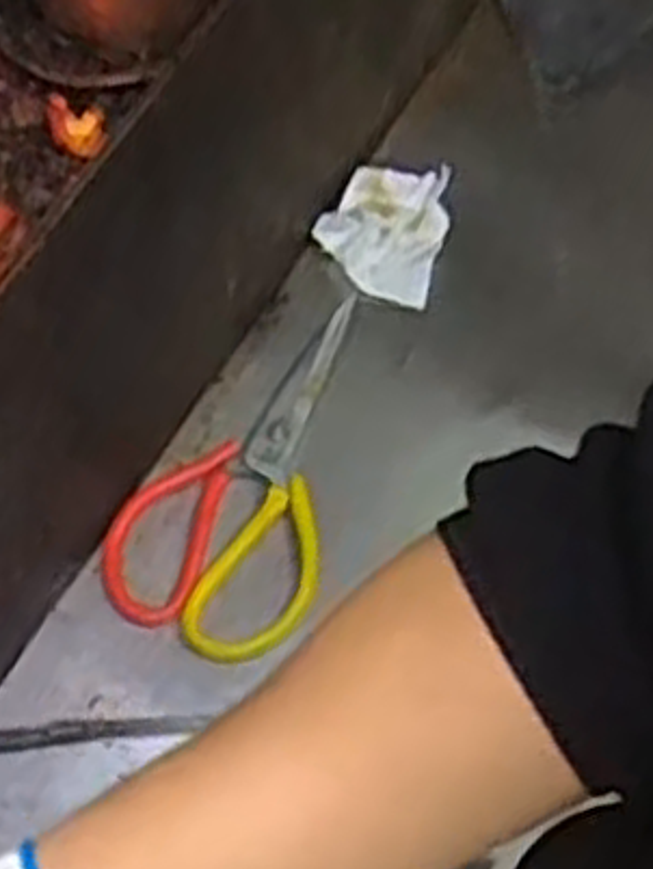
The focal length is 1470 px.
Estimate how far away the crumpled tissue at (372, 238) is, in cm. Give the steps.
Opposite edges: (382, 166), (382, 301)
Physical span across the view ≈ 7.9 cm
Span in pixels = 301 - 166 = 135 px
Depth = focal length · physical span / span in pixels = 1470 · 7.9 / 135 = 86.0 cm
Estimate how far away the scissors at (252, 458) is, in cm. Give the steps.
Opposite edges: (101, 551), (354, 312)
Physical span across the view ≈ 19.2 cm
Span in pixels = √((354 - 101)² + (551 - 312)²) = 348 px
Depth = focal length · physical span / span in pixels = 1470 · 19.2 / 348 = 81.1 cm
